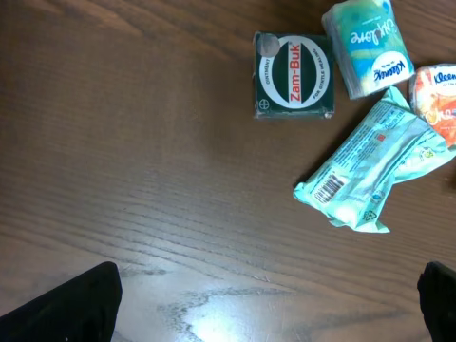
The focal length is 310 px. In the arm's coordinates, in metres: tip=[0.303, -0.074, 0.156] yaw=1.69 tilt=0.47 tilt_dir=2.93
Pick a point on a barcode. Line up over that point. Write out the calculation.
Barcode: at (332, 185)
Where the gripper would land: (234, 209)
Gap right in the picture ~ 0.076 m
Gap up in the picture ~ 0.022 m
Picture right, in the arm's axes = (cos(yaw), sin(yaw)) = (cos(1.69), sin(1.69)) = (-0.119, 0.993)
Picture up, in the arm's axes = (-sin(yaw), cos(yaw)) = (-0.993, -0.119)
Move = gap right * picture right + gap up * picture up = 0.076 * (-0.119, 0.993) + 0.022 * (-0.993, -0.119) = (-0.031, 0.073) m
Target = tip + move = (0.303, -0.074) + (-0.031, 0.073) = (0.272, -0.001) m
Length of the move = sqrt((-0.031)**2 + 0.073**2) = 0.079 m
Lined up already (within 0.02 m)? 0.079 >= 0.02, so no
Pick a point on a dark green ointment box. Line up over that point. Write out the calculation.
Dark green ointment box: at (294, 56)
Where the gripper would land: (234, 209)
Gap right in the picture ~ 0.044 m
Gap up in the picture ~ 0.121 m
Picture right, in the arm's axes = (cos(yaw), sin(yaw)) = (cos(1.69), sin(1.69)) = (-0.119, 0.993)
Picture up, in the arm's axes = (-sin(yaw), cos(yaw)) = (-0.993, -0.119)
Move = gap right * picture right + gap up * picture up = 0.044 * (-0.119, 0.993) + 0.121 * (-0.993, -0.119) = (-0.125, 0.029) m
Target = tip + move = (0.303, -0.074) + (-0.125, 0.029) = (0.178, -0.045) m
Length of the move = sqrt((-0.125)**2 + 0.029**2) = 0.128 m
Lined up already (within 0.02 m)? 0.128 >= 0.02, so no
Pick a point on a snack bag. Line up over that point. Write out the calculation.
Snack bag: at (446, 84)
Where the gripper would land: (234, 209)
Gap right in the picture ~ 0.171 m
Gap up in the picture ~ 0.105 m
Picture right, in the arm's axes = (cos(yaw), sin(yaw)) = (cos(1.69), sin(1.69)) = (-0.119, 0.993)
Picture up, in the arm's axes = (-sin(yaw), cos(yaw)) = (-0.993, -0.119)
Move = gap right * picture right + gap up * picture up = 0.171 * (-0.119, 0.993) + 0.105 * (-0.993, -0.119) = (-0.125, 0.157) m
Target = tip + move = (0.303, -0.074) + (-0.125, 0.157) = (0.178, 0.083) m
Length of the move = sqrt((-0.125)**2 + 0.157**2) = 0.201 m
Lined up already (within 0.02 m)? 0.201 >= 0.02, so no
